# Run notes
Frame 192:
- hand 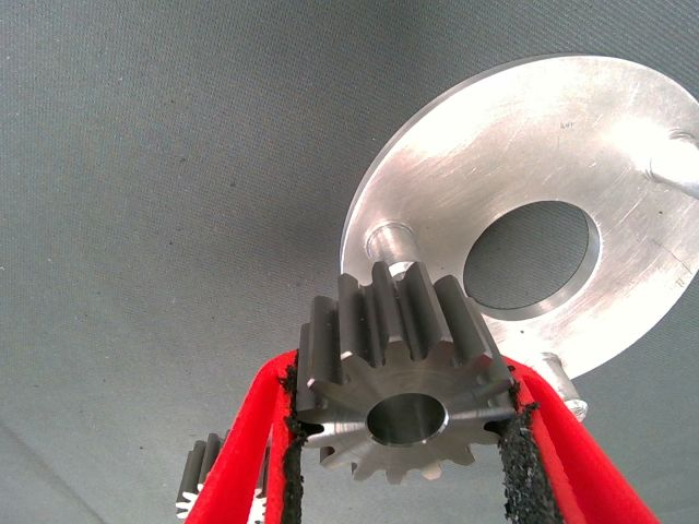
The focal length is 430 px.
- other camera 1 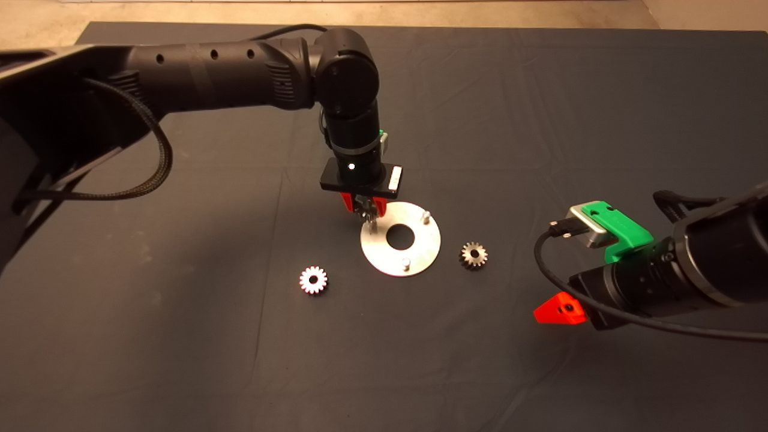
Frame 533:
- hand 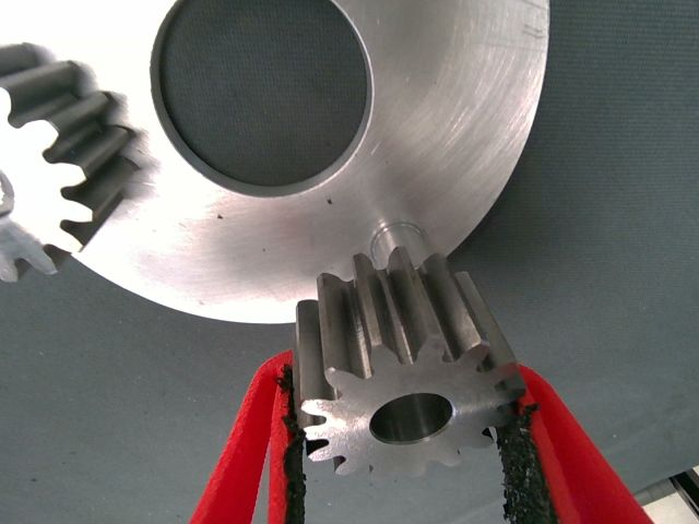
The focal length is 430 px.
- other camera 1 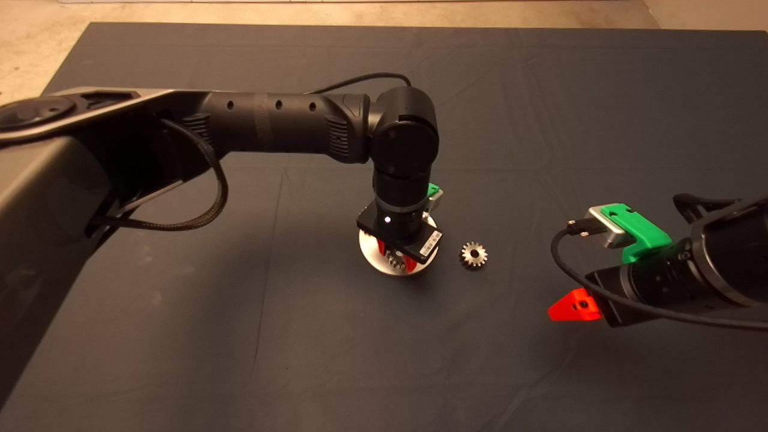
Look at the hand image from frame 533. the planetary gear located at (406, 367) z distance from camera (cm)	6.8
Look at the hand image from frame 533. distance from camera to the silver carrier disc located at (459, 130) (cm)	10.7
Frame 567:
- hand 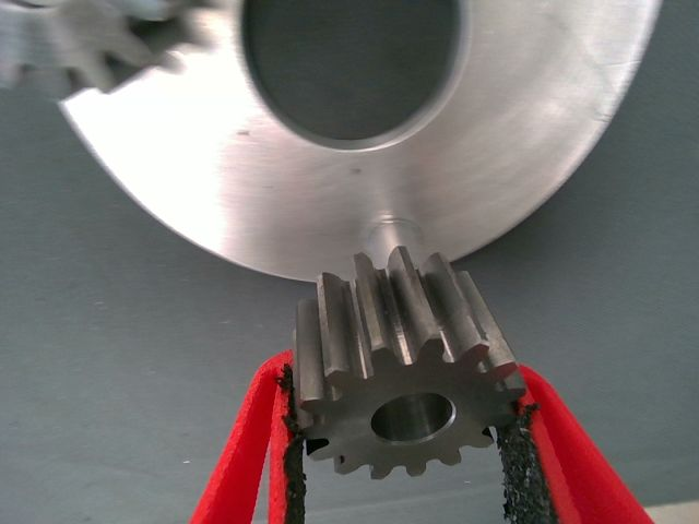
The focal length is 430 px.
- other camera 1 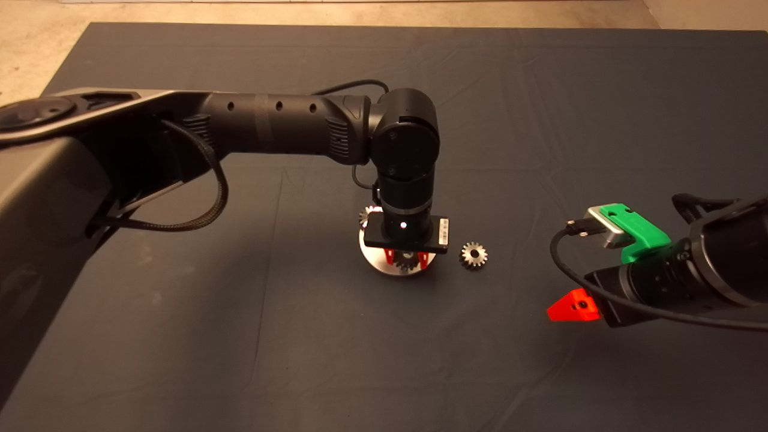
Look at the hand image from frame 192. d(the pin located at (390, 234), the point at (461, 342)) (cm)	6.2
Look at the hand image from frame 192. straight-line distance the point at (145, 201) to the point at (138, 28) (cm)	4.8
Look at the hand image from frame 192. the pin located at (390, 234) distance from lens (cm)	13.3
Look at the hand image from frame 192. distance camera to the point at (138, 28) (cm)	10.7
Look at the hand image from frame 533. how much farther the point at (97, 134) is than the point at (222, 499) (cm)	2.9
